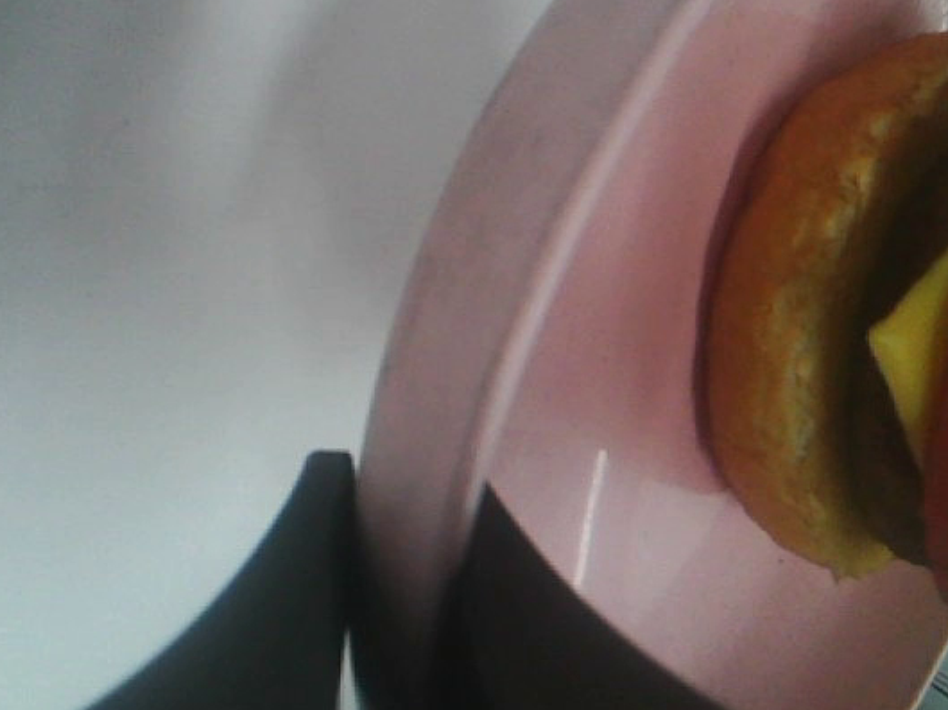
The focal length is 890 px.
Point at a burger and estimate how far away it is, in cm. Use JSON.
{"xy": [828, 316], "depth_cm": 14.9}
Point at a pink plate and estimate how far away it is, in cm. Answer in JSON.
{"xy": [595, 424], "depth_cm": 14.9}
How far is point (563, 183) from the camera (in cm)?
8.8
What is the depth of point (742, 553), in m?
0.185
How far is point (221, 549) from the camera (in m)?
0.210
